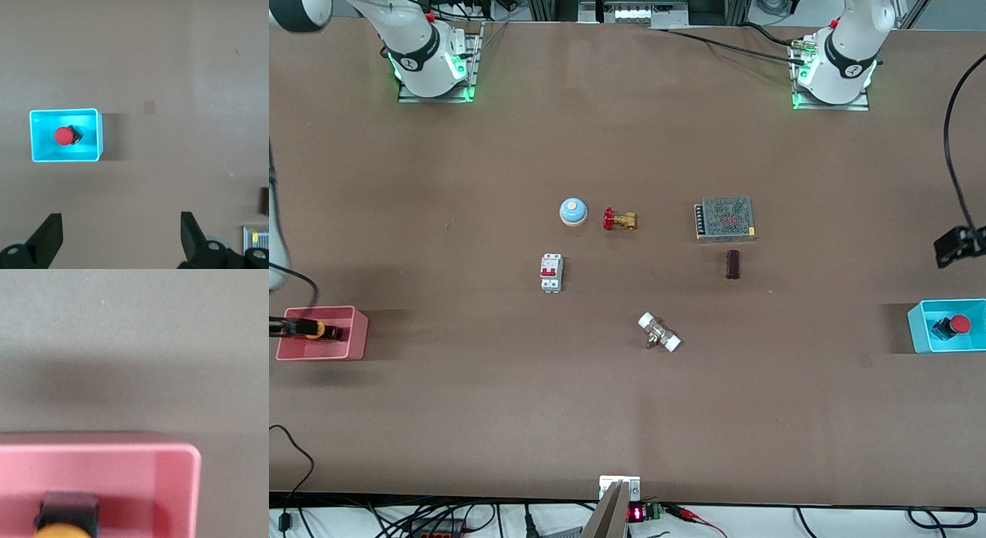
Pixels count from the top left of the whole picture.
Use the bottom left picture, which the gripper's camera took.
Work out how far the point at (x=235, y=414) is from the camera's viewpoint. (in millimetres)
307 mm

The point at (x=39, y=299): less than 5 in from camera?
no

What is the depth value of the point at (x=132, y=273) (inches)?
11.2 in

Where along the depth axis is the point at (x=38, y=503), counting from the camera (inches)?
11.5 in

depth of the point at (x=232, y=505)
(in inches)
12.4 in

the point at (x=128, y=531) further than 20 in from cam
no

